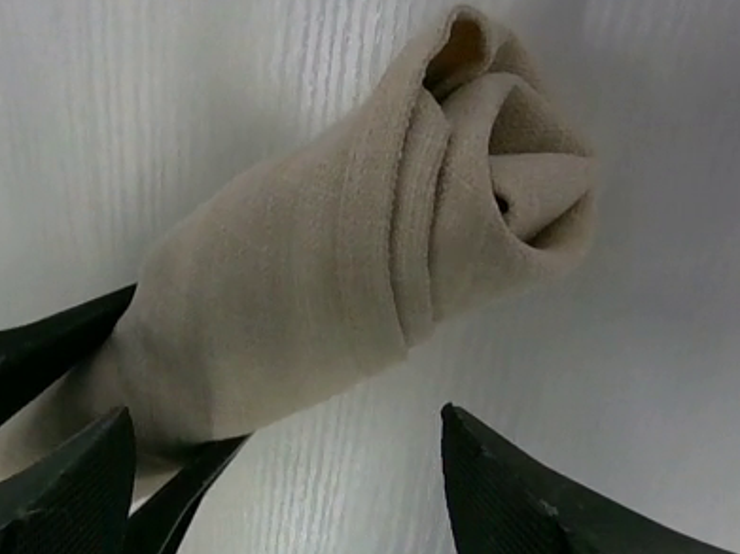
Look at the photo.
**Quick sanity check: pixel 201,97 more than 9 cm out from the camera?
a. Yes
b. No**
a. Yes

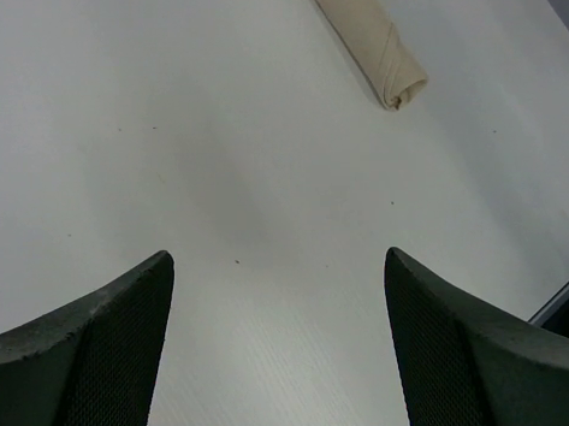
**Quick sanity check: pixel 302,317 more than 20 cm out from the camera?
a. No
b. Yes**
b. Yes

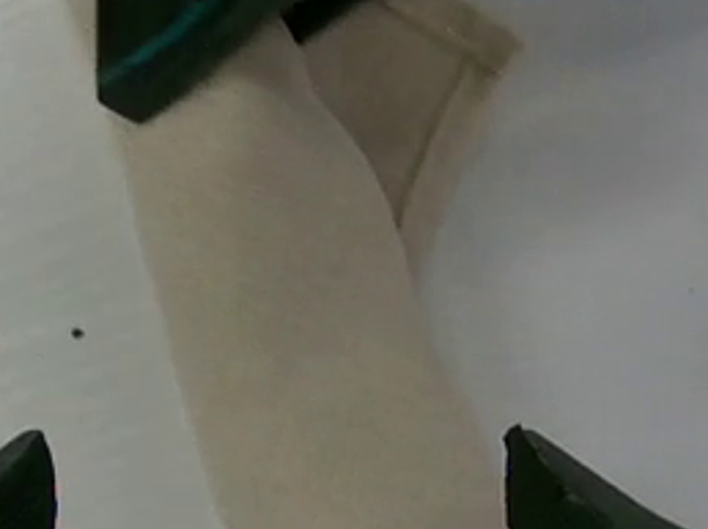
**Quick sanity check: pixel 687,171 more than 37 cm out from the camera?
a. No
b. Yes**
a. No

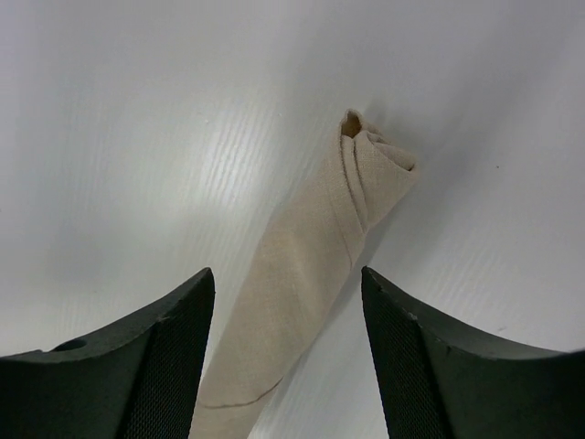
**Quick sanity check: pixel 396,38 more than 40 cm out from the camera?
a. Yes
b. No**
b. No

